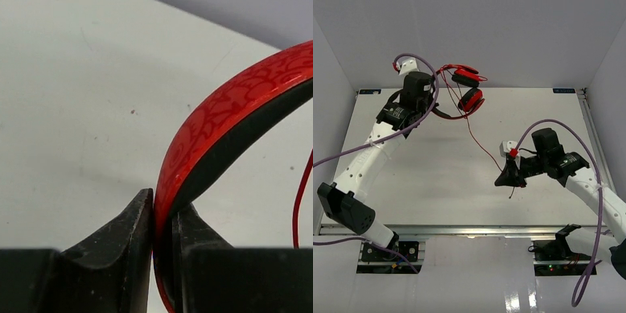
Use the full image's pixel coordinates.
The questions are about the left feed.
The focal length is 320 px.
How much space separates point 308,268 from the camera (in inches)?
1.29

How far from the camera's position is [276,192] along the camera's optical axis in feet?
1.650

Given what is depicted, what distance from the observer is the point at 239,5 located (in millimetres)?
508

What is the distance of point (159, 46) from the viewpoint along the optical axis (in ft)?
1.681

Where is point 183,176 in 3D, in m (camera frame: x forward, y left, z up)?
(0.100, -0.009, -0.006)

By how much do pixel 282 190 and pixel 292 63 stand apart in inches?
17.93

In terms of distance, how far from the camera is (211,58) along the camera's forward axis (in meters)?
0.530

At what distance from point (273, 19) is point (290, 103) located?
50.1cm

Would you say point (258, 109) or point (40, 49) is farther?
point (40, 49)

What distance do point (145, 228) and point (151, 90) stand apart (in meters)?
0.410

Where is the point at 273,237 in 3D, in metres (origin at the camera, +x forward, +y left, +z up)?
(0.485, -0.186, -0.128)

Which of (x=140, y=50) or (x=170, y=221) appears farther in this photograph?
(x=140, y=50)

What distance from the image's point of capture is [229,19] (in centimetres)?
54.4

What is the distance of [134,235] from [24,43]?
46.0cm

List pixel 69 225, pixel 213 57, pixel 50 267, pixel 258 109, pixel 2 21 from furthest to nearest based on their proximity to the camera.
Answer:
pixel 213 57, pixel 2 21, pixel 69 225, pixel 258 109, pixel 50 267

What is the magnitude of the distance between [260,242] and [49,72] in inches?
15.97

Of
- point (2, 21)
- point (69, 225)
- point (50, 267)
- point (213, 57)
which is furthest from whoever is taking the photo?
point (213, 57)

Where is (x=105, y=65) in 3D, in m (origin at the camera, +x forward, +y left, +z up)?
(0.485, 0.077, 0.137)

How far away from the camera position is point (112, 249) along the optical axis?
0.075 metres

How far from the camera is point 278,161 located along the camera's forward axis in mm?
516

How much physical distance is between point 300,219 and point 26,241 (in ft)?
1.353

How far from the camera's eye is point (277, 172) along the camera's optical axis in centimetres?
51.1

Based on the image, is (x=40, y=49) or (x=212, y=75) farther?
(x=212, y=75)
